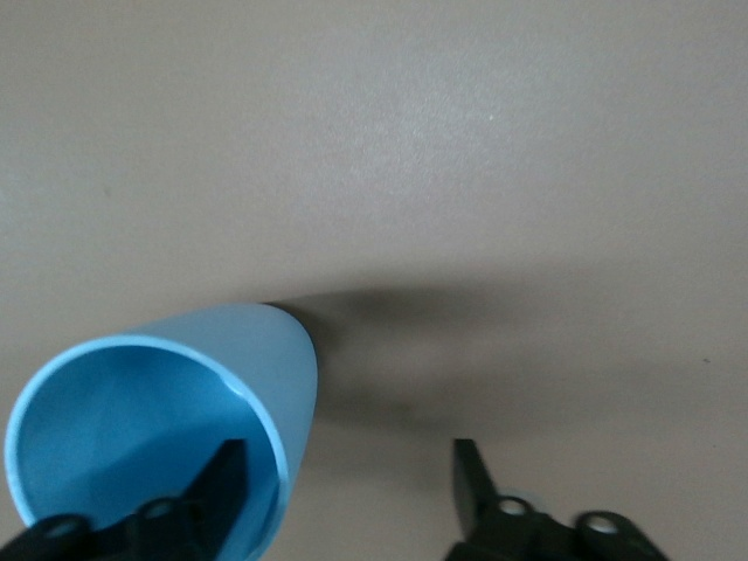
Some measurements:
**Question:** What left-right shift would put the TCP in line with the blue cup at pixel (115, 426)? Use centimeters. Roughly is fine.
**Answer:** left: 8

